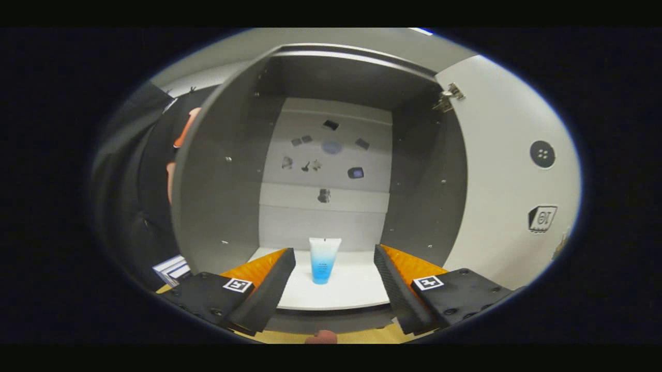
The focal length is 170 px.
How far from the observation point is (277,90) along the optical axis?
356 millimetres

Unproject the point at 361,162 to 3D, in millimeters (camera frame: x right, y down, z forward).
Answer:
(82, -102, 484)

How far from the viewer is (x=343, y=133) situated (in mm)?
472

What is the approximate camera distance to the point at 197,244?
155mm

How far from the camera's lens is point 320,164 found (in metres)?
0.471

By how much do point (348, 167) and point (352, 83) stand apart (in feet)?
0.895

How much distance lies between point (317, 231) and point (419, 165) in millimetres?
343

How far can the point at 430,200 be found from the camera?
1.016ft

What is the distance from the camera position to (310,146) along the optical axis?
1.521ft

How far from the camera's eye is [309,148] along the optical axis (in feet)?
1.521

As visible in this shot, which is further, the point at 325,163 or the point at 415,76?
the point at 325,163

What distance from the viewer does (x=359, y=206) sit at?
49.0cm

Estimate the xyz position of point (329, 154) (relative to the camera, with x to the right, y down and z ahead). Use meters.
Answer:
(-0.012, -0.124, 0.473)

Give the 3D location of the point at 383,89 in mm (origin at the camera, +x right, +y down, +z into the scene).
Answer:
(131, -312, 354)

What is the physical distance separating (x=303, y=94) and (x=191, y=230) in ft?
1.611

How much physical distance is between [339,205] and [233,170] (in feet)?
1.012

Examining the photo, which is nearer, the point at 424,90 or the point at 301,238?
the point at 424,90

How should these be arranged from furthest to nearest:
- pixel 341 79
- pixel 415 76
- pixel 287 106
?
pixel 287 106
pixel 341 79
pixel 415 76

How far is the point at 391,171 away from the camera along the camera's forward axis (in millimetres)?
488

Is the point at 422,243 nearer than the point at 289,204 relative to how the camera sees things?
Yes

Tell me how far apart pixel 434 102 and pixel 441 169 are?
188mm

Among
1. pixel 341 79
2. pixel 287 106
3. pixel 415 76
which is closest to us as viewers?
pixel 415 76

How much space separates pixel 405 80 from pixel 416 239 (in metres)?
0.428
